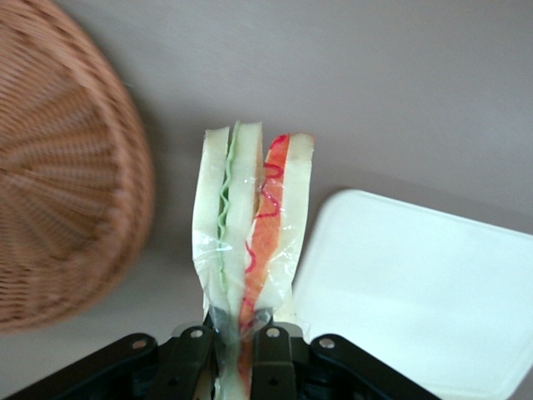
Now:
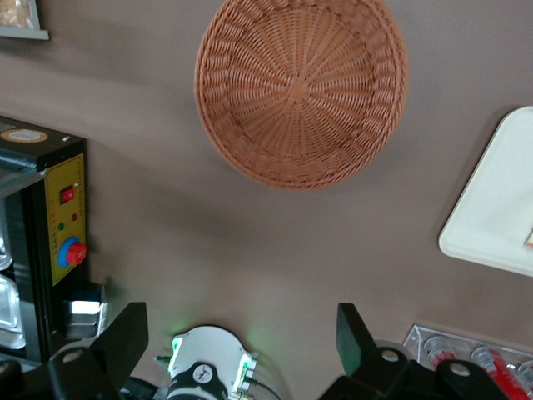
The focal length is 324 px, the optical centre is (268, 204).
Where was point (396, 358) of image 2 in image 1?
on the gripper
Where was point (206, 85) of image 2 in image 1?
out of view
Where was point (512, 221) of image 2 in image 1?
[356, 332]
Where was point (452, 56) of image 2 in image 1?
[238, 115]
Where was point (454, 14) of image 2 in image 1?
[229, 53]
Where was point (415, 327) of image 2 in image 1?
out of view
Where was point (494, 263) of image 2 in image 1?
hidden
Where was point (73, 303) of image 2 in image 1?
out of view
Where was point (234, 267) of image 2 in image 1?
out of view
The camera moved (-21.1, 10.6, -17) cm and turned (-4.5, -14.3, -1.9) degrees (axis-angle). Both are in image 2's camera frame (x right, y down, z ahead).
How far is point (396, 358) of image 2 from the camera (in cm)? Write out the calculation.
Same point in image 1: it moves with the camera, so can't triangulate
Estimated depth ≈ 10.1 cm
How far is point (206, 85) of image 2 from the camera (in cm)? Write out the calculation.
Same point in image 1: out of view, so can't triangulate
Estimated depth ≈ 46.5 cm
